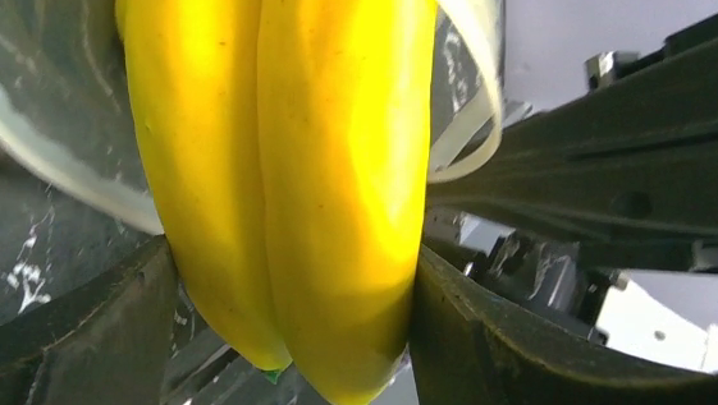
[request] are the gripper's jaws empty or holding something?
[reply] they're holding something yellow between them.
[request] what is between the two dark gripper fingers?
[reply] the yellow bananas
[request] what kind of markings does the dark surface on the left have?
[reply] it has white, vein-like streaks and specks, a bit like marble.
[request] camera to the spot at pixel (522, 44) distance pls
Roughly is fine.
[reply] ~62 centimeters
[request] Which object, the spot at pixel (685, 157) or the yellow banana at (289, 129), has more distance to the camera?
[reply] the spot at pixel (685, 157)
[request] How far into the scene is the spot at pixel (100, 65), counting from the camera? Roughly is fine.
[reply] ~21 centimeters
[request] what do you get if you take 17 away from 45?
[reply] 45 minus 17 is 28.
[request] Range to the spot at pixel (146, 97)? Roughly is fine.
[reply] ~11 centimeters
